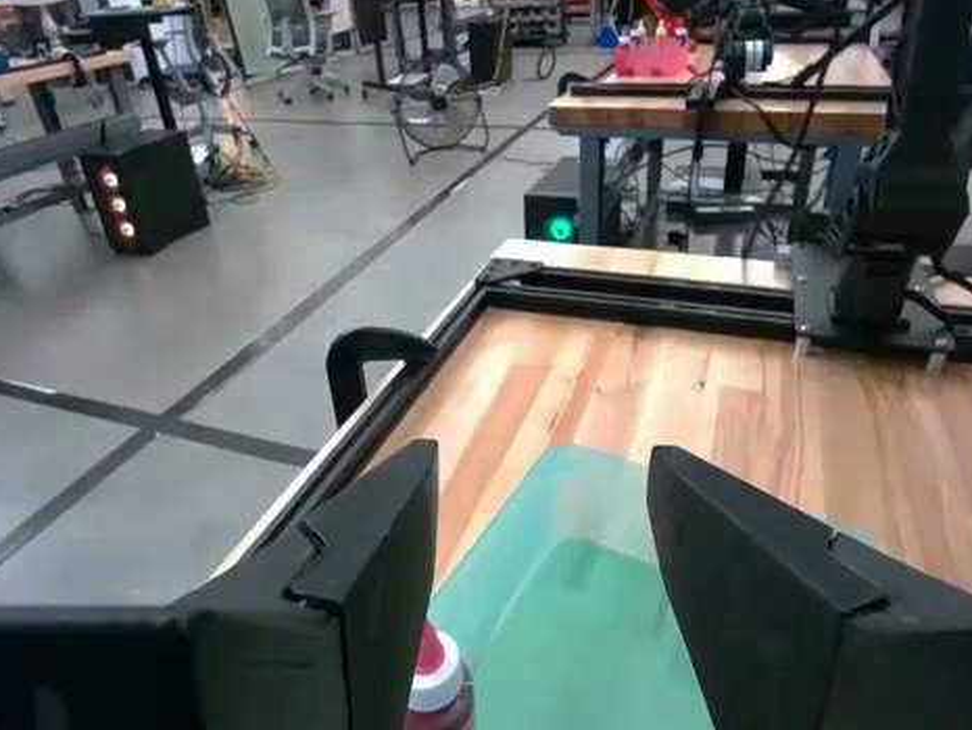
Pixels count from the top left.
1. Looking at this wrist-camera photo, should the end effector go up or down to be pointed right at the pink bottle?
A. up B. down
B
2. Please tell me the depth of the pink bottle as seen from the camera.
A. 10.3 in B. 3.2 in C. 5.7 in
A
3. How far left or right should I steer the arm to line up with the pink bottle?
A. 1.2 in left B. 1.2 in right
A
